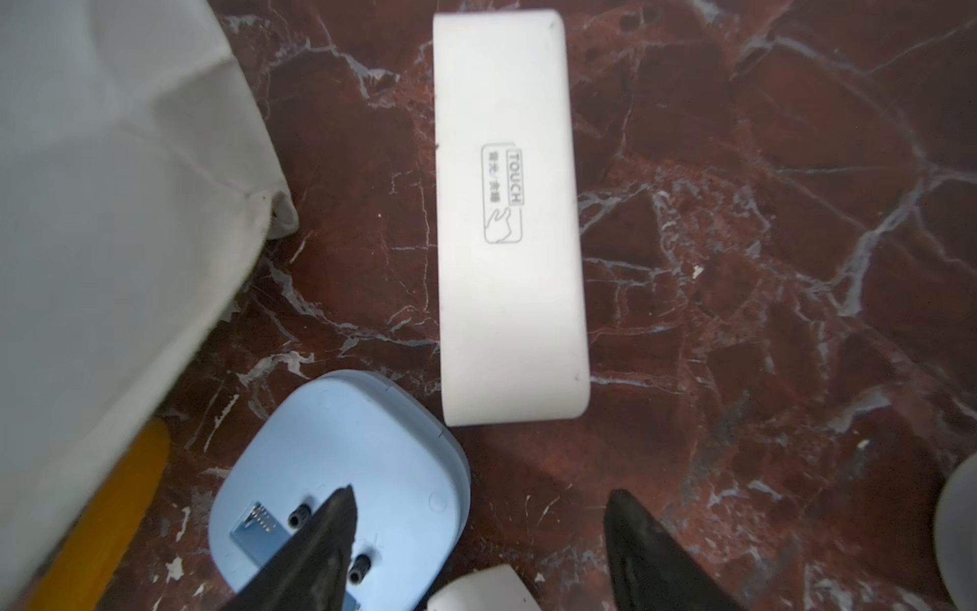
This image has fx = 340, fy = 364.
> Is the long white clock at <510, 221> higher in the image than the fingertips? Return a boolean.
True.
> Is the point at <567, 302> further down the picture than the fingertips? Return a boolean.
False.
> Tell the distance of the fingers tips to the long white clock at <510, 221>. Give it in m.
0.078 meters.
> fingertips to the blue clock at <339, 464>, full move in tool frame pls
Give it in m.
Left: 0.055 meters, then down: 0.024 meters, then forward: 0.032 meters.
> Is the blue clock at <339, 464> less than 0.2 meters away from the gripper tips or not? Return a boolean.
True
